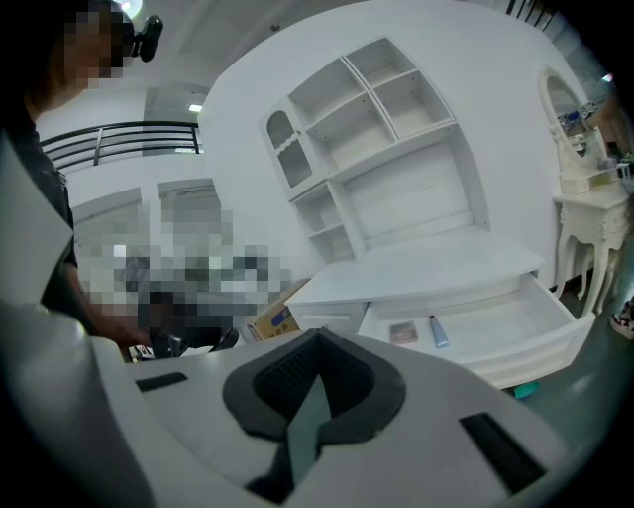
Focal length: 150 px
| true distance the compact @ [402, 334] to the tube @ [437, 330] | 10.8cm |
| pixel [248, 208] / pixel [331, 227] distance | 118.0cm |
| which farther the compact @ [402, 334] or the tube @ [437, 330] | the compact |
